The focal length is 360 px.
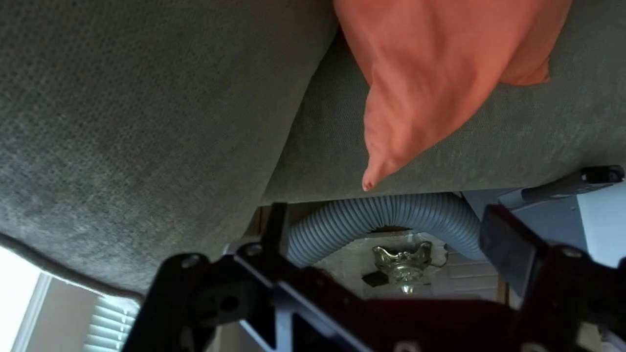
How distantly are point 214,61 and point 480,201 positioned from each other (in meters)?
0.720

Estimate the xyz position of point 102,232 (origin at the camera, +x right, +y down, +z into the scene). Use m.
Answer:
(-0.146, 0.038, 0.248)

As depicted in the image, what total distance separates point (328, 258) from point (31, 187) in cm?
100.6

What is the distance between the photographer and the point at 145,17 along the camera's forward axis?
0.654 feet

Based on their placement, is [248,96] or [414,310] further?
[248,96]

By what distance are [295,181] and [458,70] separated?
1.159ft

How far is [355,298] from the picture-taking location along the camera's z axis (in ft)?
0.283

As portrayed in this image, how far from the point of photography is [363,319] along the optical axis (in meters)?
0.077

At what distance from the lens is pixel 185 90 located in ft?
0.787

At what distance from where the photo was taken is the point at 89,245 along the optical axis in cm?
24.8

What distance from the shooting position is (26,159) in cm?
19.2

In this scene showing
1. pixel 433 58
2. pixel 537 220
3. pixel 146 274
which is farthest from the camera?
pixel 537 220

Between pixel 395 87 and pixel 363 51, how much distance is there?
42mm

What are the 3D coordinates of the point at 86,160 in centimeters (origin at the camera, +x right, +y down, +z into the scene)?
(-13.5, -1.0, 21.1)

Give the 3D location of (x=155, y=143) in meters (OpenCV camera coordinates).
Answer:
(-0.106, -0.023, 0.238)

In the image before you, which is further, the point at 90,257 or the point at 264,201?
the point at 264,201

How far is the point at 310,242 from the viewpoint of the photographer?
1.000 metres

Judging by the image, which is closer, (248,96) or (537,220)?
(248,96)

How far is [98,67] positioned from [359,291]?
1.206 meters

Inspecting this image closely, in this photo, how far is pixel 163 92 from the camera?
22.7cm

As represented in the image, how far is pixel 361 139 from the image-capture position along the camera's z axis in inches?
19.79

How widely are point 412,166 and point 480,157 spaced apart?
0.093 meters

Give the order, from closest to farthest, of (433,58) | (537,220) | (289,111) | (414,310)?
(414,310) → (433,58) → (289,111) → (537,220)
